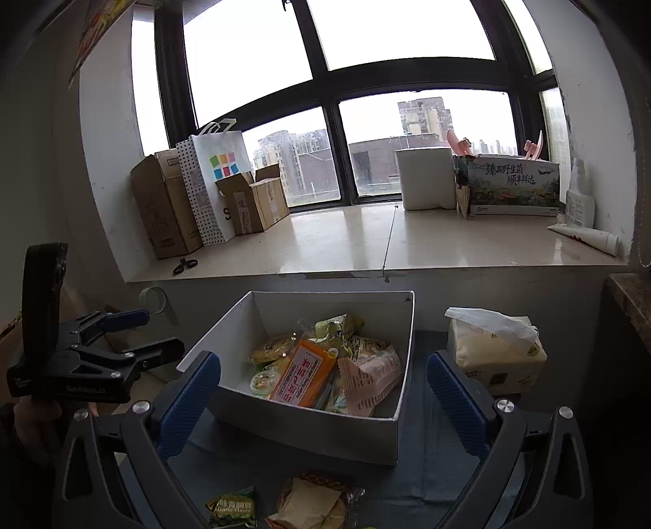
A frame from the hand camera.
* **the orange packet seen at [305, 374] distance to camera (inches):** 12
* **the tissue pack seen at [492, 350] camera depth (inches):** 10
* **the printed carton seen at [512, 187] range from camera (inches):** 19
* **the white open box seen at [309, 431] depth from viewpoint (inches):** 9
